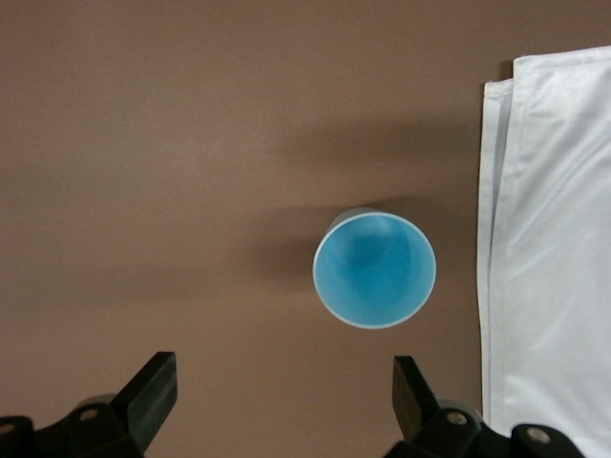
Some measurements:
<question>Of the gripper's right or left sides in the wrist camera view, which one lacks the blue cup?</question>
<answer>left</answer>
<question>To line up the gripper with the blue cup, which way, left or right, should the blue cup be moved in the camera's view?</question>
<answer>left</answer>
